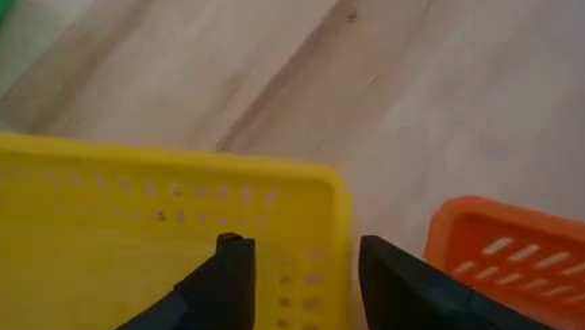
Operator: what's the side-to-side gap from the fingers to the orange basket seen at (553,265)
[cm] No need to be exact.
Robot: right: 8
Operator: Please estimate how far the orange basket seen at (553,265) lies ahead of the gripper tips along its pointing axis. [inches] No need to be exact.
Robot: 1
